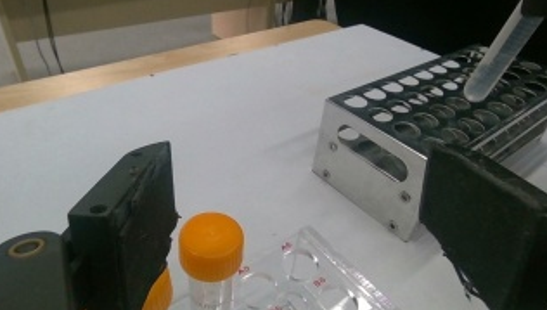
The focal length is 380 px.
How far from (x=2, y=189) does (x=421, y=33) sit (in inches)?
50.88

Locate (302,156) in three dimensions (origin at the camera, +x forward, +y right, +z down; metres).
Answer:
(0.352, 0.026, 0.002)

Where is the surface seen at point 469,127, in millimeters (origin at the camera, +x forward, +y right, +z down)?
(278, 142, -20)

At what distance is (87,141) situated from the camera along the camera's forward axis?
0.34m

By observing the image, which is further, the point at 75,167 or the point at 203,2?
the point at 203,2

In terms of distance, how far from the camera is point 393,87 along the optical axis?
31.6cm

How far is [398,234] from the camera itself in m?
0.28

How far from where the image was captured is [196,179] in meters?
0.32

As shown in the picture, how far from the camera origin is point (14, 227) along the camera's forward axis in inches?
10.14

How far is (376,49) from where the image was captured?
579 mm

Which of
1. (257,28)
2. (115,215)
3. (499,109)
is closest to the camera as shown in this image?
(115,215)

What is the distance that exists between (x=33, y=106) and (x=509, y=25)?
16.65 inches

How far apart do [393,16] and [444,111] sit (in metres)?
1.18

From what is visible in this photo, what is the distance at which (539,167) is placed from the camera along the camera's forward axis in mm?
368

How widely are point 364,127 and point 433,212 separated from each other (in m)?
0.18

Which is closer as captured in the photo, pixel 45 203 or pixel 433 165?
pixel 433 165

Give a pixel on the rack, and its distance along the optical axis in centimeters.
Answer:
(431,127), 27.2 centimeters

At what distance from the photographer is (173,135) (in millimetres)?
362
